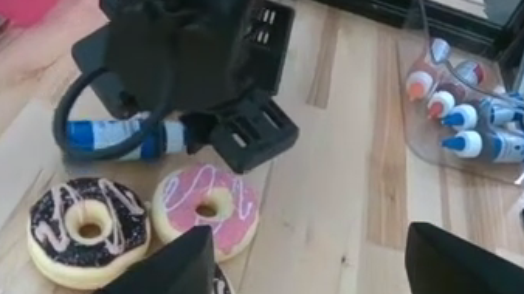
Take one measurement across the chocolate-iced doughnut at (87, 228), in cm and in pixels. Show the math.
True size: about 7.8 cm
Edge pixels: (28, 233), (149, 233)
Apparent size = 149 - 28 = 121 px
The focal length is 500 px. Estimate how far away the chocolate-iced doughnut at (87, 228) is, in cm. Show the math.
Depth = focal length * true size / apparent size = 500 * 7.8 / 121 = 32.2 cm
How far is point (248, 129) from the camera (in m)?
0.33
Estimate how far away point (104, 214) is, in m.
0.35
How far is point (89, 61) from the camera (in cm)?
30.2
